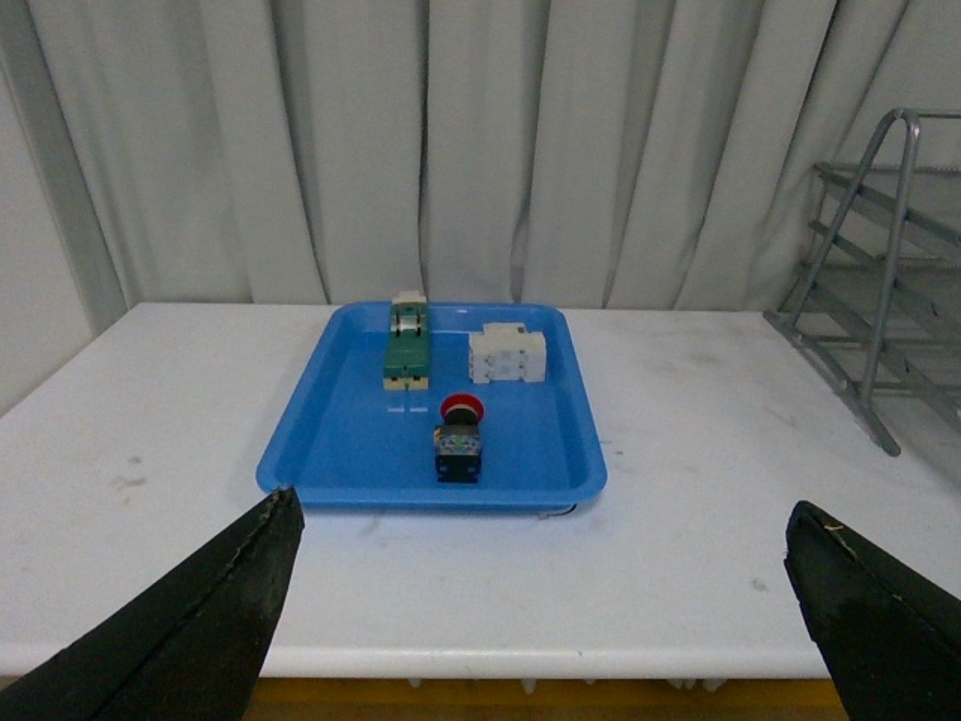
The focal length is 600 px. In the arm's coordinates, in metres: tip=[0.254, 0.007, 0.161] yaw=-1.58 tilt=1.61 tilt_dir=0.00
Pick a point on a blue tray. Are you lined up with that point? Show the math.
Blue tray: pixel (352, 443)
Going straight down, the gripper lands: below the picture
Offset right in the picture ≈ -0.117 m
Offset up in the picture ≈ 0.358 m
Picture right, in the arm's axes = (cos(yaw), sin(yaw)) = (cos(-1.58), sin(-1.58)) = (-0.009, -1.000)
Picture up, in the arm's axes = (-sin(yaw), cos(yaw)) = (1.000, -0.009)
Move = offset right · picture right + offset up · picture up = -0.117 · (-0.009, -1.000) + 0.358 · (1.000, -0.009) = (0.359, 0.114) m
Target = tip + move = (0.254, 0.007) + (0.359, 0.114) = (0.613, 0.121) m
Length of the move = √(0.359² + 0.114²) = 0.377 m
Lined up (within 0.02 m)? 0.377 ≥ 0.02, so no
